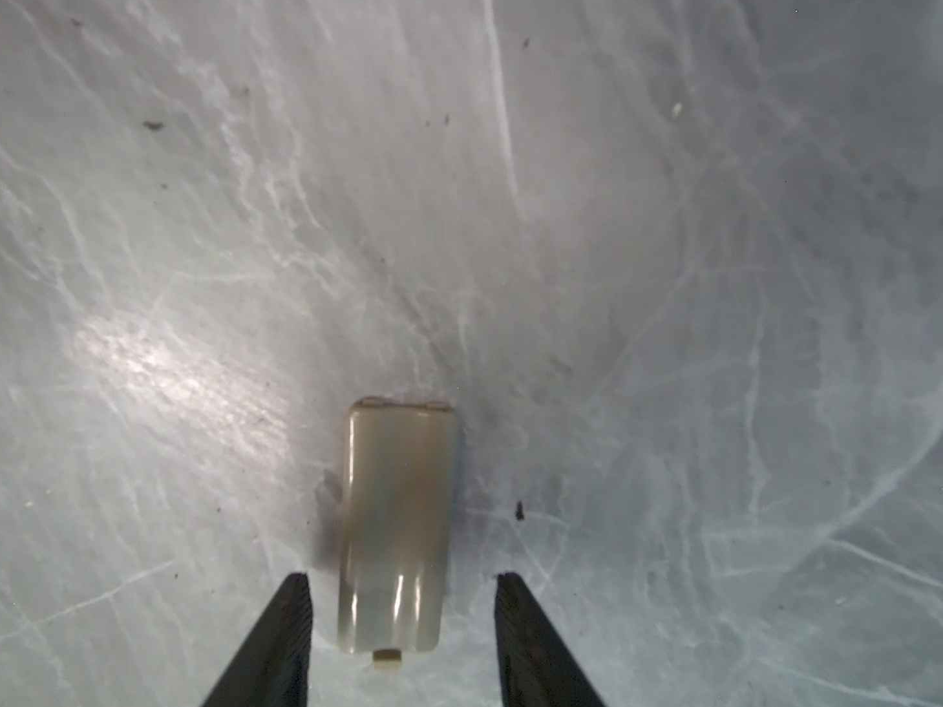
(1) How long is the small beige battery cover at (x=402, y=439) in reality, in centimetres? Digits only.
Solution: 6
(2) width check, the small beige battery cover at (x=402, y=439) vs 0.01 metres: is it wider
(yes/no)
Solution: Yes
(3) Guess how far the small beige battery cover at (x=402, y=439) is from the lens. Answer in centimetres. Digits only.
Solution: 9
